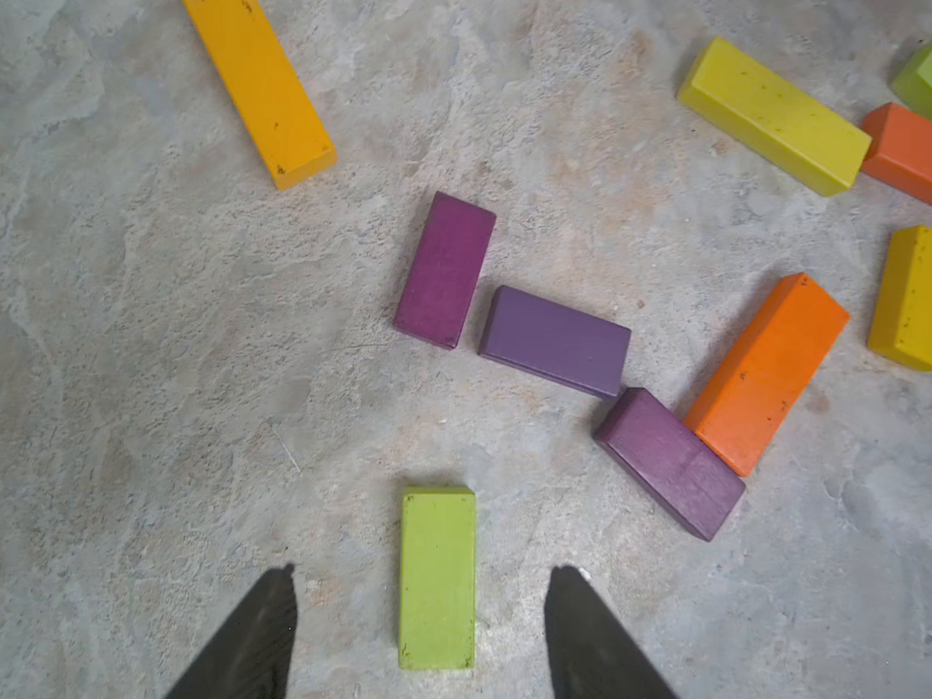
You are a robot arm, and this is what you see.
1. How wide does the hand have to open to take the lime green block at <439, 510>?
29 mm
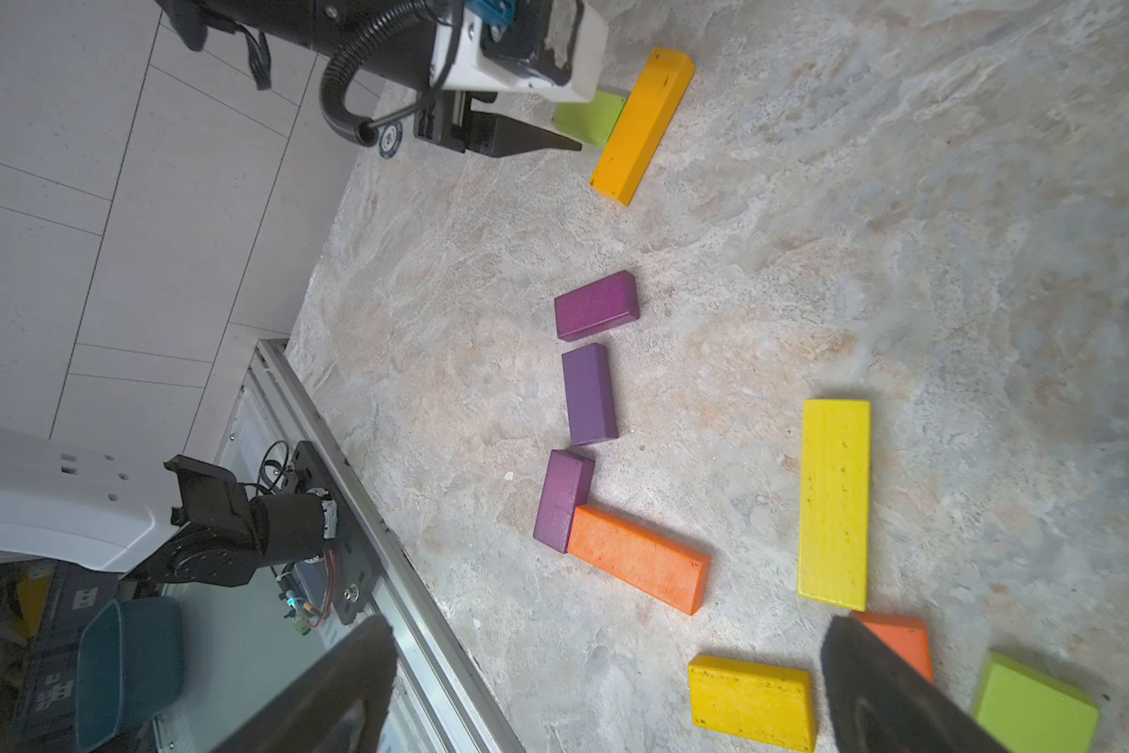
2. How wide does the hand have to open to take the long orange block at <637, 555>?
33 mm
